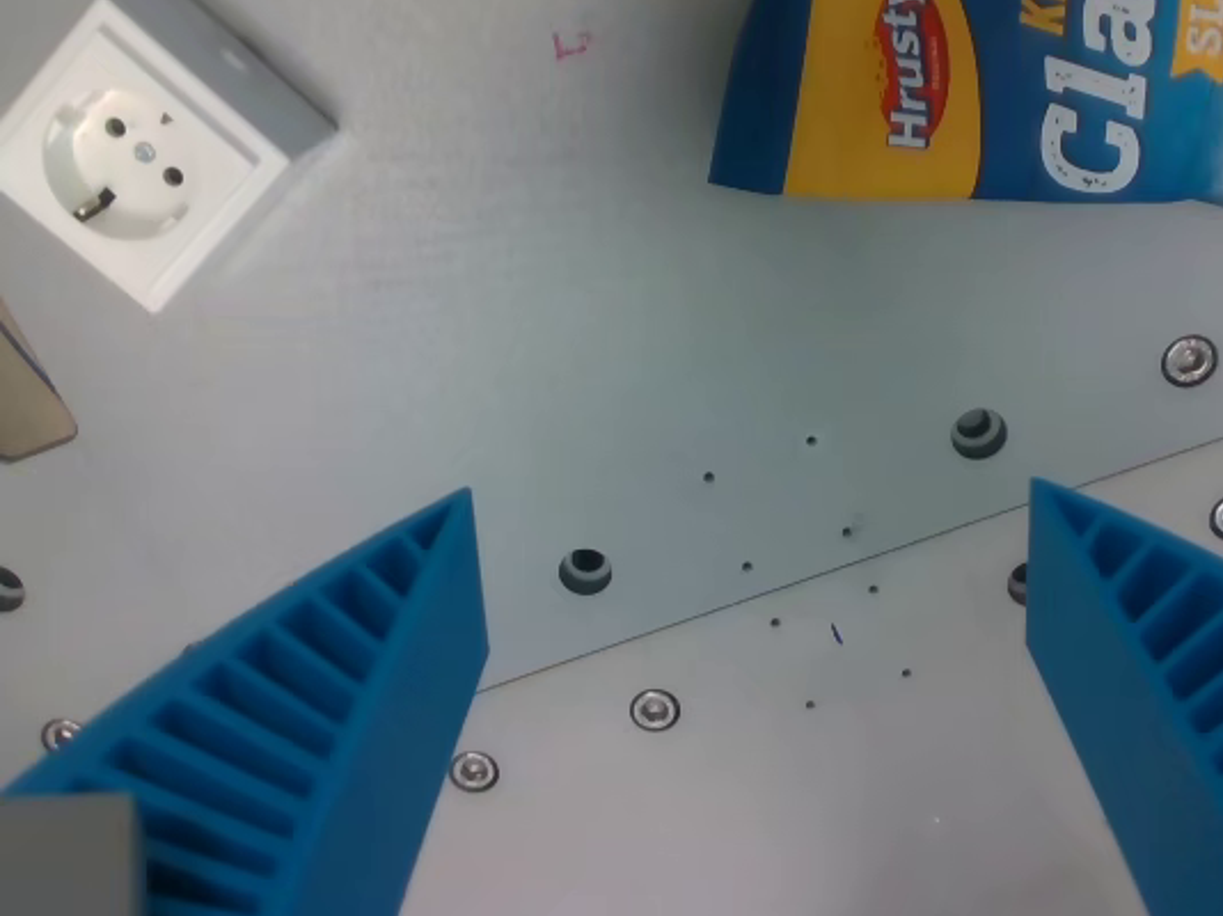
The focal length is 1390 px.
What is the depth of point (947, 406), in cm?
45.2
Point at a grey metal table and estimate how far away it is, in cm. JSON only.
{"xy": [527, 312], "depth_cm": 43.6}
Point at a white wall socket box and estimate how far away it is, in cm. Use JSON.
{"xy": [150, 129], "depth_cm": 37.5}
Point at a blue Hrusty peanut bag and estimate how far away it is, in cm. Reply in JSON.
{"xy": [1100, 26], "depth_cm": 37.8}
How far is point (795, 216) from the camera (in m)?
0.426
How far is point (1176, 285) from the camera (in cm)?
43.8
